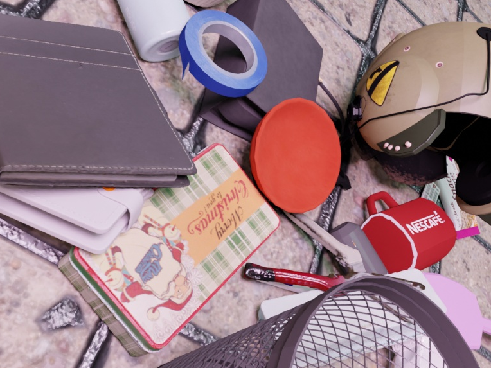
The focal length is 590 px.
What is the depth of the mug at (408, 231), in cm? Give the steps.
Edge pixels: (362, 230), (456, 231)
Real size parallel to the image plane ≈ 12.0 cm
Size in the image = √((456 − 362)² + (231 − 230)²) = 94 px
Distance from the camera = focal length × real size / size in the image = 590 × 12.0 / 94 = 75.3 cm
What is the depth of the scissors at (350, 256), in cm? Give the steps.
Edge pixels: (243, 269), (421, 261)
Real size parallel to the image plane ≈ 19.2 cm
Size in the image = √((421 − 243)² + (269 − 261)²) = 178 px
Distance from the camera = focal length × real size / size in the image = 590 × 19.2 / 178 = 63.6 cm
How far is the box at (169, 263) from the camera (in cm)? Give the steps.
Edge pixels: (96, 314), (256, 187)
Real size parallel to the image plane ≈ 19.2 cm
Size in the image = √((256 − 96)² + (314 − 187)²) = 204 px
Distance from the camera = focal length × real size / size in the image = 590 × 19.2 / 204 = 55.5 cm
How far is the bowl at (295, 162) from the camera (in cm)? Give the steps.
Edge pixels: (296, 97), (296, 213)
Real size parallel to the image plane ≈ 12.5 cm
Size in the image = 213 − 97 = 116 px
Distance from the camera = focal length × real size / size in the image = 590 × 12.5 / 116 = 63.6 cm
